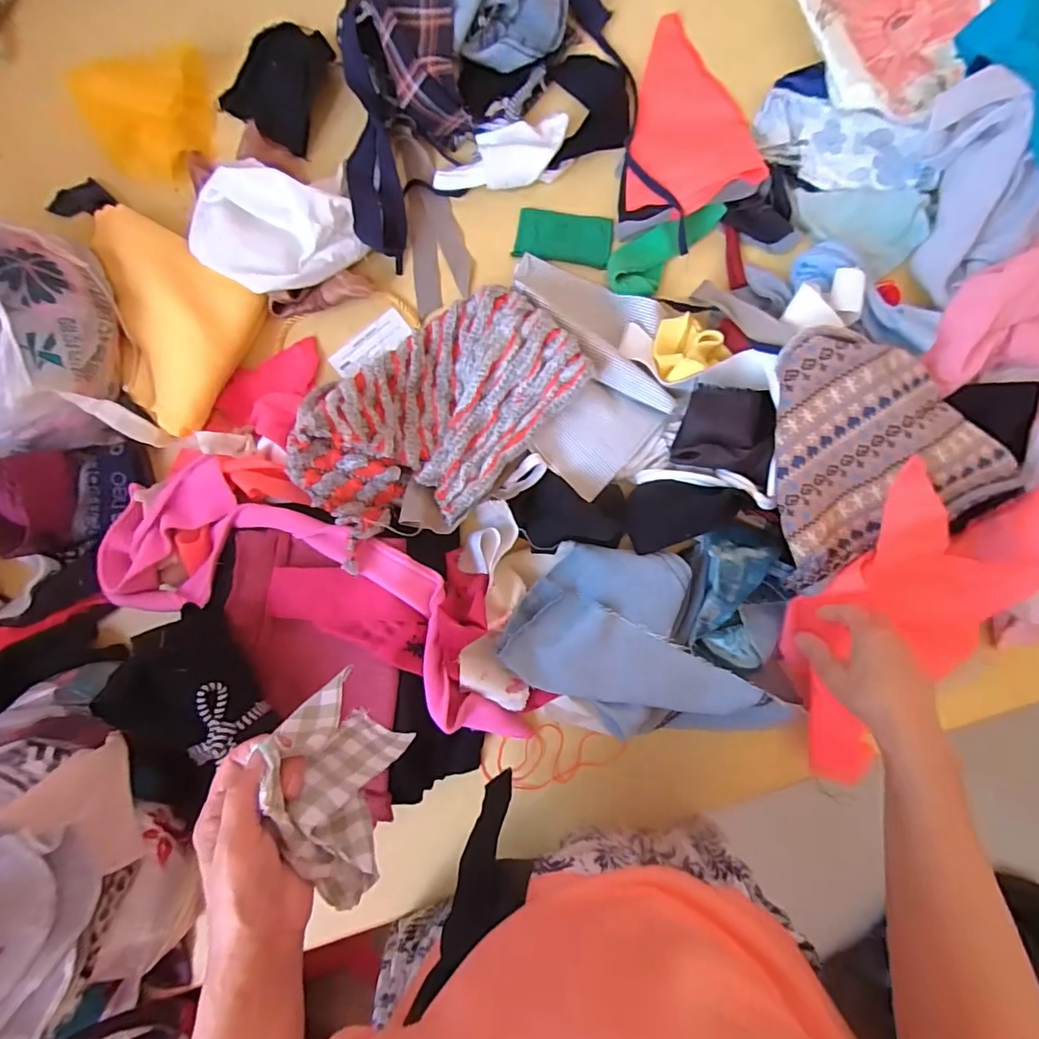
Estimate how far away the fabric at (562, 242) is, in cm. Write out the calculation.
Edge pixels: (516, 230), (612, 245)
Real span ≈ 10.5 cm
Span in the image = √((612 − 516)² + (245 − 230)²) = 97 px
Focal length ≈ 520 px
Distance = focal length × real span / span in the image = 520 × 10.5 / 97 = 56.3 cm
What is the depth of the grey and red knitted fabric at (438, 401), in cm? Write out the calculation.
Edge pixels: (311, 503), (577, 341)
Real span ≈ 27.5 cm
Span in the image = √((577 − 311)² + (503 − 341)²) = 311 px
Distance = focal length × real span / span in the image = 520 × 27.5 / 311 = 46.0 cm
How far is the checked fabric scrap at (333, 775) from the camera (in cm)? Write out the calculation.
Edge pixels: (251, 747), (377, 876)
Real span ≈ 12.7 cm
Span in the image = √((377 − 251)² + (876 − 747)²) = 180 px
Distance = focal length × real span / span in the image = 520 × 12.7 / 180 = 36.7 cm
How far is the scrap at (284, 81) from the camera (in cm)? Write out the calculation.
Edge pixels: (320, 32), (260, 135)
Real span ≈ 12.9 cm
Span in the image = √((320 − 260)² + (135 − 32)²) = 119 px
Distance = focal length × real span / span in the image = 520 × 12.9 / 119 = 56.4 cm
